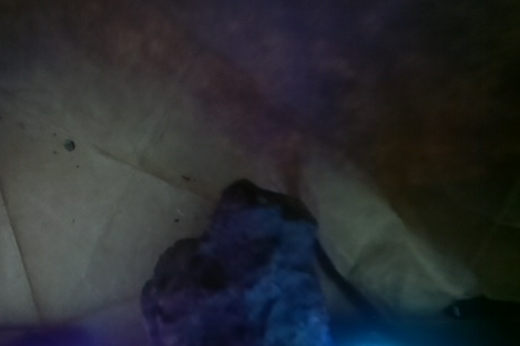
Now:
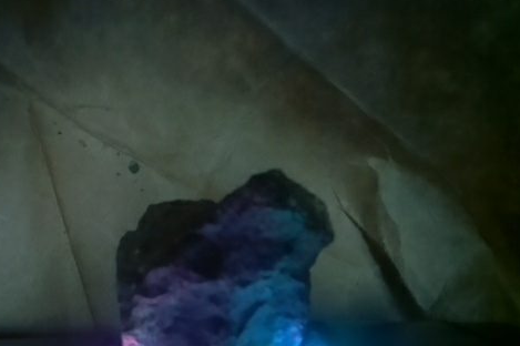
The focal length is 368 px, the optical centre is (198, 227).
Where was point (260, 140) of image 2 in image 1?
[188, 116]
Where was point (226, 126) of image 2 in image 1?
[155, 104]
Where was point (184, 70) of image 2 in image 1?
[112, 53]
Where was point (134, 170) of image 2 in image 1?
[70, 148]
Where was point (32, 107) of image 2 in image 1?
out of view
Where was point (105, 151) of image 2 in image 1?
[42, 131]
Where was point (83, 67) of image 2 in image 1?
[19, 54]
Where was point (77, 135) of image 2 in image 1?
[15, 118]
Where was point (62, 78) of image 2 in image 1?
[0, 65]
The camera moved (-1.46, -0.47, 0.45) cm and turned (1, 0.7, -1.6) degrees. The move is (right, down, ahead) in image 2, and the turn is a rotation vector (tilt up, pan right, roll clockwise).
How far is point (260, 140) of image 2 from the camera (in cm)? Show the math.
In image 1: (188, 116)
Lens distortion: small
Corrected for the turn = (188, 116) rotated by (-1, -0.7, 1.6) degrees = (187, 123)
Disparity in x = 187 - 260 = -73 px
Pixels from centre = 187 - 198 = -11 px
Depth = (focal length * move right - pixels from centre * move ahead) / disparity = (368 * (-1.46) - (-11) * 0.45) / (-73) = (-537.28 - (-4.95)) / (-73) = -532.33 / (-73) = 7.3 cm
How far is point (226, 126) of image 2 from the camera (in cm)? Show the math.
In image 1: (155, 104)
Lens distortion: small
Corrected for the turn = (155, 104) rotated by (-1, -0.7, 1.6) degrees = (154, 110)
Disparity in x = 154 - 226 = -72 px
Pixels from centre = 154 - 198 = -44 px
Depth = (focal length * move right - pixels from centre * move ahead) / disparity = (368 * (-1.46) - (-44) * 0.45) / (-72) = (-537.28 - (-19.8)) / (-72) = -517.48 / (-72) = 7.2 cm
